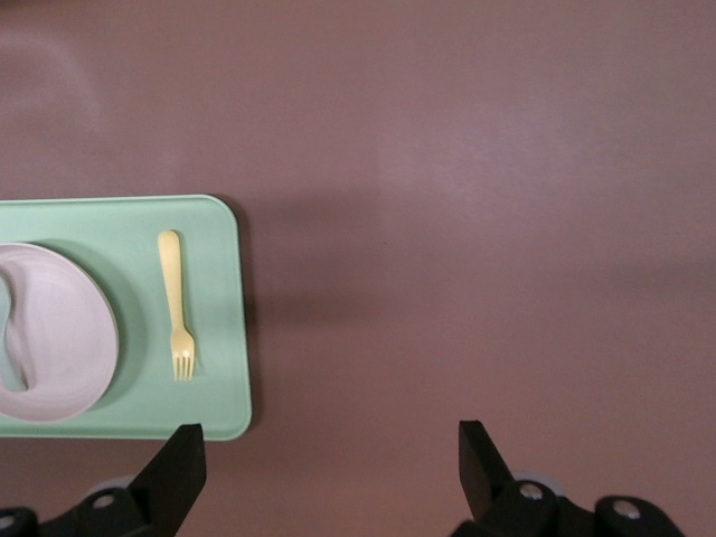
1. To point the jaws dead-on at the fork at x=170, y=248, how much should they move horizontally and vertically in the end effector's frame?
180 millimeters left / 49 millimeters up
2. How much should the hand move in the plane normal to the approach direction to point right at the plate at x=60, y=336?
314 millimeters left / 48 millimeters down
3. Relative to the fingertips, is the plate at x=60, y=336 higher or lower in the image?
higher
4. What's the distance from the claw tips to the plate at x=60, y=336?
440 millimeters
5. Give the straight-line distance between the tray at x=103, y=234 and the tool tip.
394 millimeters
